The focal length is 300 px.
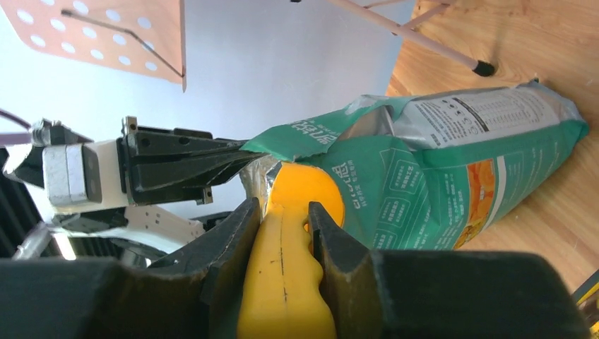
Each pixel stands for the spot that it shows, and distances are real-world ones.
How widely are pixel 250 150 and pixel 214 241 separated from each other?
0.194 meters

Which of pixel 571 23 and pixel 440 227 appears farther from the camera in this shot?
pixel 571 23

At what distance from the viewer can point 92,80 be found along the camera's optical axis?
693 millimetres

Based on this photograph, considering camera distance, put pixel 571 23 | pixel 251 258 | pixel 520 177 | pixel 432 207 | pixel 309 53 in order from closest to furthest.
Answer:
pixel 251 258, pixel 432 207, pixel 520 177, pixel 571 23, pixel 309 53

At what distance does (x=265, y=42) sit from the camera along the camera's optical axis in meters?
0.691

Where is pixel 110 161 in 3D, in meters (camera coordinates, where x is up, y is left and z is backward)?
(0.005, 0.156, -0.253)

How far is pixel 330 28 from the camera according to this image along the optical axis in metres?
0.689

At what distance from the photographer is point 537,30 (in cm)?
37.9

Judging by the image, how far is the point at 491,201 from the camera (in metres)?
0.295

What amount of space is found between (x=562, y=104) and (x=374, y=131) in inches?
8.76

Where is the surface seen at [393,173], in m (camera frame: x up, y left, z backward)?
(-0.005, -0.092, -0.287)

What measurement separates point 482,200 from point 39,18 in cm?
64.5

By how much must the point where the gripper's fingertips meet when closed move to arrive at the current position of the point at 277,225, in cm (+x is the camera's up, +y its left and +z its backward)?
(-0.4, 0.1, 3.6)

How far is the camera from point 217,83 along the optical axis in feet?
2.407

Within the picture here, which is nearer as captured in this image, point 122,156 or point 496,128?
point 122,156

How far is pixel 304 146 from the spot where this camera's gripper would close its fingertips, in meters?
0.110

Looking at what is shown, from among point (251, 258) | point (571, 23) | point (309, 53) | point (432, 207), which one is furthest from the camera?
point (309, 53)

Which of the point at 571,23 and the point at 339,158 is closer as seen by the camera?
the point at 339,158

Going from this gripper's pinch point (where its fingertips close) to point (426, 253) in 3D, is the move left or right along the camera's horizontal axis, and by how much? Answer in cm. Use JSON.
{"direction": "right", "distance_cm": 2.1}

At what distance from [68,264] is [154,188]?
9.49 inches

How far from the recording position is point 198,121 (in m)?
0.789

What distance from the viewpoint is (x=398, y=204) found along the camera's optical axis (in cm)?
29.1

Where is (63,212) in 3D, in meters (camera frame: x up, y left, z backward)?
(-0.033, 0.169, -0.217)

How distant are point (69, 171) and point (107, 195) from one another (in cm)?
4.1

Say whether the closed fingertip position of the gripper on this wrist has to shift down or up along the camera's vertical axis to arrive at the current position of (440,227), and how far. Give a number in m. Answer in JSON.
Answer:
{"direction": "down", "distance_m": 0.038}

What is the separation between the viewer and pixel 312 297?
6.9 centimetres

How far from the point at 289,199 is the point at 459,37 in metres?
0.518
